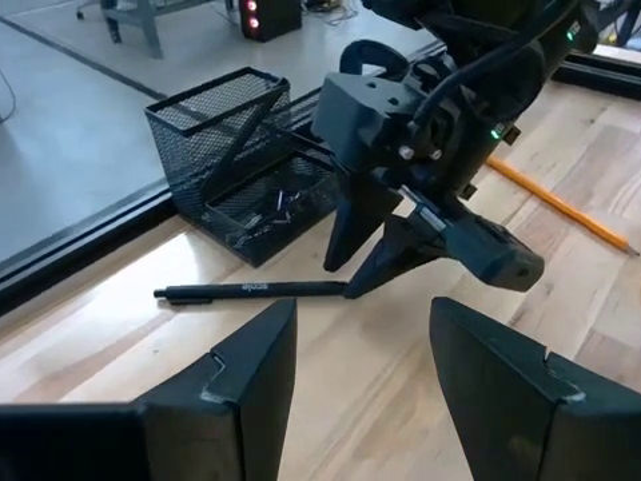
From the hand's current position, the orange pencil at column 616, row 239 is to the right.
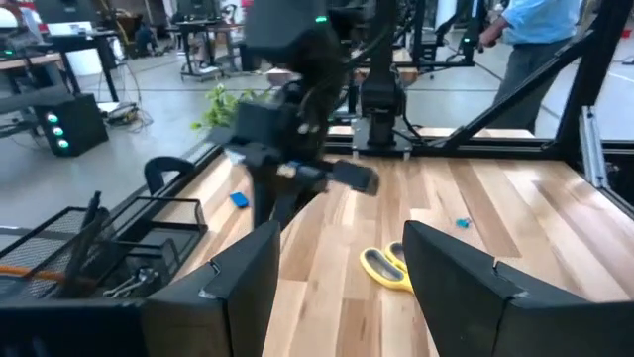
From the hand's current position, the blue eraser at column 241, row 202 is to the left.
